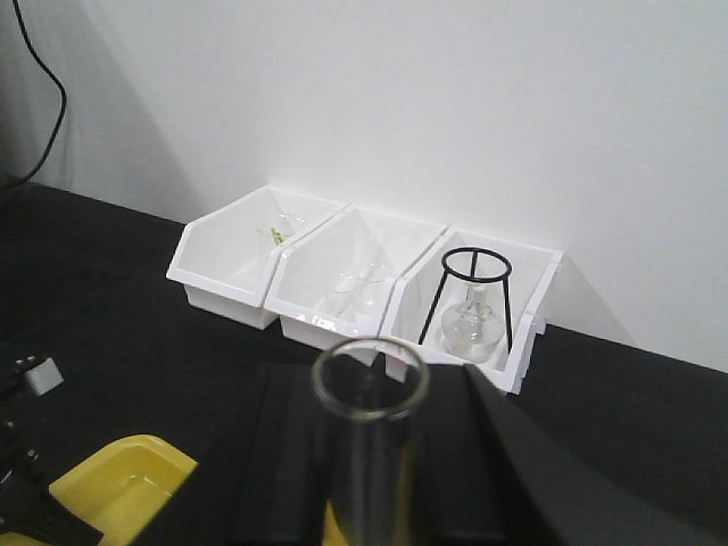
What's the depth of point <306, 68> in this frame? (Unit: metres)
Its depth is about 0.813 metres.

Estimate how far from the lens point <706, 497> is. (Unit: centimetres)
54.0 centimetres.

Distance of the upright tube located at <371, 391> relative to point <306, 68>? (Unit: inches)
About 30.6 inches apart.

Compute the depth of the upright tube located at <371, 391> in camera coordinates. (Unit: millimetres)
The camera is 99 millimetres from the upright tube located at <371, 391>.

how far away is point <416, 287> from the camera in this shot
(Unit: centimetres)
About 68.4 centimetres.

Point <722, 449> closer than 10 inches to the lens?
no

